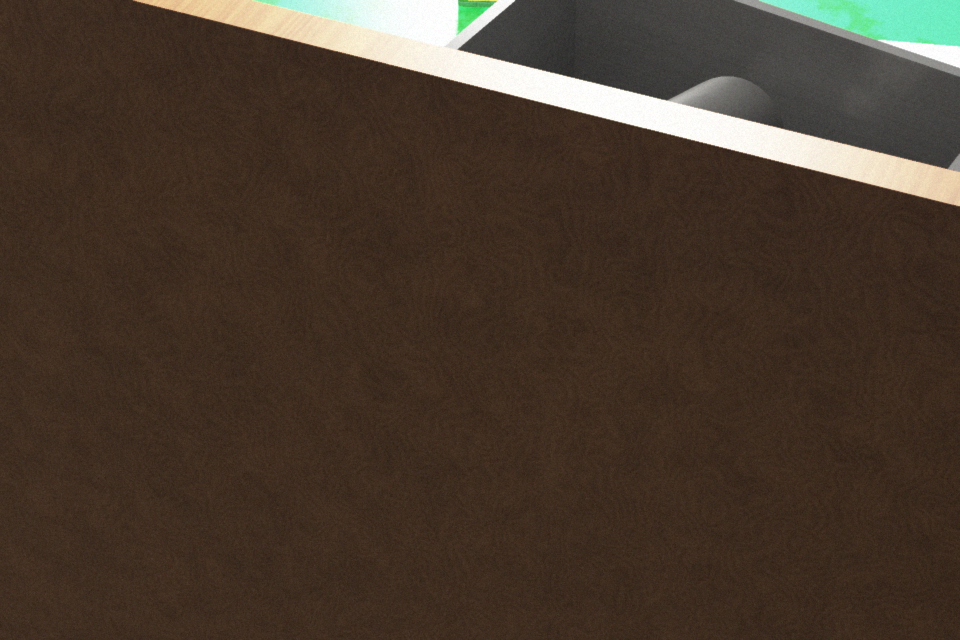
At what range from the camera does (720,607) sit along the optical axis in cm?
86.6

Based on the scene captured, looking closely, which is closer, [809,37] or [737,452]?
[737,452]

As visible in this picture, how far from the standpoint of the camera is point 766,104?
1.257m

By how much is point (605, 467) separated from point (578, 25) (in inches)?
26.57

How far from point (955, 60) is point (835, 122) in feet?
0.899

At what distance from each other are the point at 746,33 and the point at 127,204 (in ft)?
2.073

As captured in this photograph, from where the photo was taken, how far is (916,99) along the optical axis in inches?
50.31

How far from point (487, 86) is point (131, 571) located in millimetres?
512

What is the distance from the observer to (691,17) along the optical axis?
135.5 cm

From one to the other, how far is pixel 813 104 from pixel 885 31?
0.289m

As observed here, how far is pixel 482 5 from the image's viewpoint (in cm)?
162.3

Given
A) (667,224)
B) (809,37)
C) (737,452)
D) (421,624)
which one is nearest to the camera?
(667,224)

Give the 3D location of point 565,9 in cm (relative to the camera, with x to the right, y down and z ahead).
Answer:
(6.9, -25.2, 140.5)

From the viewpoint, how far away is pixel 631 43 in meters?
1.408

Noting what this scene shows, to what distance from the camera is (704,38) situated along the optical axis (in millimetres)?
1360

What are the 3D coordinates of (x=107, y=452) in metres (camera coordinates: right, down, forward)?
(-0.218, 0.078, 1.013)

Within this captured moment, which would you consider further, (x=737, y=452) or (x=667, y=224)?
(x=737, y=452)

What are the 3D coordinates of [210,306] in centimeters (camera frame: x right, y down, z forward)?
(-13.7, -0.7, 88.0)

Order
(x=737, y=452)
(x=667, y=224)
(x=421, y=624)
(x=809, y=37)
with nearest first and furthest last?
(x=667, y=224) < (x=737, y=452) < (x=421, y=624) < (x=809, y=37)

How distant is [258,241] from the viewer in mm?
831

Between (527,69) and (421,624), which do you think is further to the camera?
(421,624)

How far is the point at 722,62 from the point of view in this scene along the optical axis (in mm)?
1364

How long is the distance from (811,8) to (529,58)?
0.362 m
